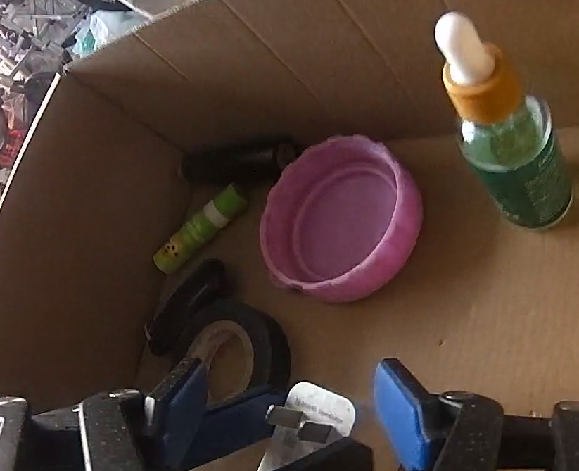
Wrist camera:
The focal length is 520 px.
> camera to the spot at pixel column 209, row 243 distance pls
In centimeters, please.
Looks like 29.9 cm.
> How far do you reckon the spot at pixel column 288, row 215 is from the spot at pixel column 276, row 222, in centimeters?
About 0.8 cm, straight-line.
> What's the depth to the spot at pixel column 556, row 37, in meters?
Around 0.154 m.
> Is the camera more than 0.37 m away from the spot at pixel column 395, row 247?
No
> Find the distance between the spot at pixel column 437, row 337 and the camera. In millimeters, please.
Somewhere near 200 mm.
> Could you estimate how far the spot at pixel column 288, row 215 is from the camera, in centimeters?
Roughly 25.0 cm.
